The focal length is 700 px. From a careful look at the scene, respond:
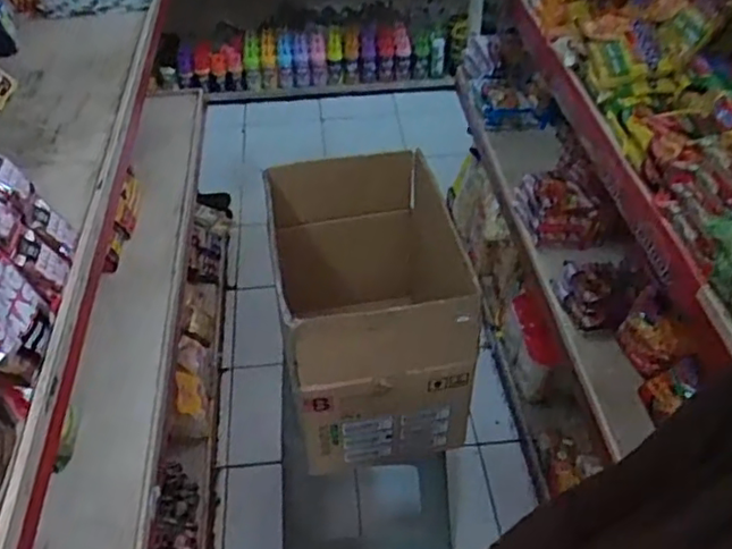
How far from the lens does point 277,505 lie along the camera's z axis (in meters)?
1.61

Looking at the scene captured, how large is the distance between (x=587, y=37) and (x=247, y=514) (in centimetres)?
119.0

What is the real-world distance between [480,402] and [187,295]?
0.82 metres

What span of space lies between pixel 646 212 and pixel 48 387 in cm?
75.3

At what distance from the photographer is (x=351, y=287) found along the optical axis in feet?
4.48

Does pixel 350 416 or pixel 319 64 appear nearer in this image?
pixel 350 416

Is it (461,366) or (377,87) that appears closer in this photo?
(461,366)

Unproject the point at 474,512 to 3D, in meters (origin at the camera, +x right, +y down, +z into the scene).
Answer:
(0.253, 0.553, 1.645)

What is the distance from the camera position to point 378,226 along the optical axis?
1260mm

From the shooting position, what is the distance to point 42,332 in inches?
29.20

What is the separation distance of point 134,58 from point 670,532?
1212 millimetres

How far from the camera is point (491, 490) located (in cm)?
168.5

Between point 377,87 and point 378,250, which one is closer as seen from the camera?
point 378,250

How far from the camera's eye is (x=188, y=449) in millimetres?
1588

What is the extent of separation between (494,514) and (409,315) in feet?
3.00

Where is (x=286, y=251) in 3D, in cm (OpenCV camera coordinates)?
(-14.5, -4.2, 128.2)

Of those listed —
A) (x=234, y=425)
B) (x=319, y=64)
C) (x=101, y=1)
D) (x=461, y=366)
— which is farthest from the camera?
(x=319, y=64)

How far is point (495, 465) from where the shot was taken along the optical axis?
1.70 metres

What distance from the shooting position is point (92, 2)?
134.8 centimetres

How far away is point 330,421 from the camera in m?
1.02

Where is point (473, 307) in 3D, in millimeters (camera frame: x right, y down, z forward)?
(144, 45, 944)

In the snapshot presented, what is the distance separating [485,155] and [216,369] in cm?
86.1

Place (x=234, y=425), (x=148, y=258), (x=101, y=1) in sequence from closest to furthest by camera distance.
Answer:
(x=101, y=1) < (x=148, y=258) < (x=234, y=425)
